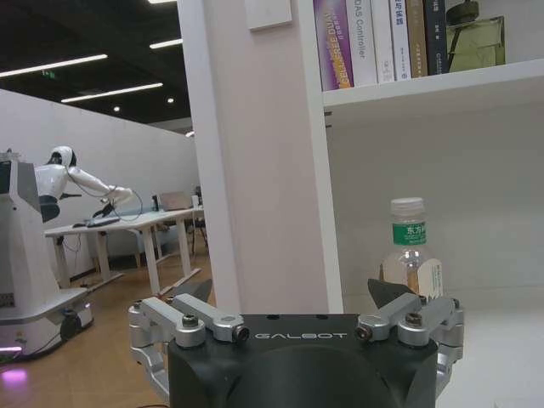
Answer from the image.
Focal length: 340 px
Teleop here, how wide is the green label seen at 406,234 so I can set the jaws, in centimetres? 2.7 centimetres
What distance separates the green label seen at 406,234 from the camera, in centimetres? 41.9 centimetres
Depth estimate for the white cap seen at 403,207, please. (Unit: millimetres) 419 millimetres
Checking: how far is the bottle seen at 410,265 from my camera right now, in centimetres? 41.3 centimetres
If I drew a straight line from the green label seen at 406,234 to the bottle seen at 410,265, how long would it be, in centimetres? 3.9 centimetres
